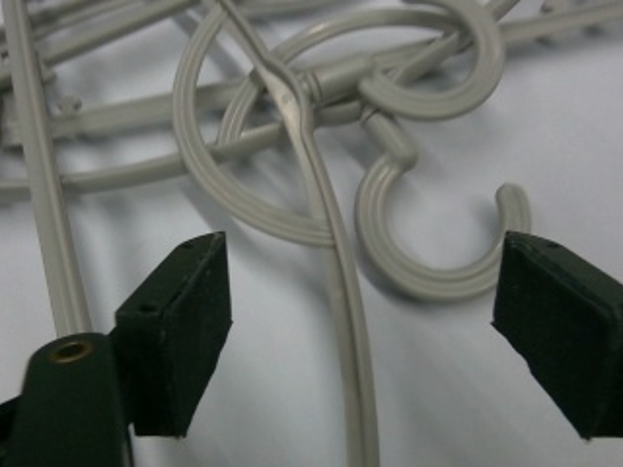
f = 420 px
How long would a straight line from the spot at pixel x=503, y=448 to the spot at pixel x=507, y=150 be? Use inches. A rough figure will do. About 5 inches apart.
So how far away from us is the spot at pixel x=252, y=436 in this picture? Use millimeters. Depth: 140 millimeters.
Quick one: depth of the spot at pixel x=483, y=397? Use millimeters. The spot at pixel x=483, y=397 sits about 140 millimeters away.
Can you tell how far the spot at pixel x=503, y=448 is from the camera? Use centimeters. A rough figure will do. 13 centimeters or so.
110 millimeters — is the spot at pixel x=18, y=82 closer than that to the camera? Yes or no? No.
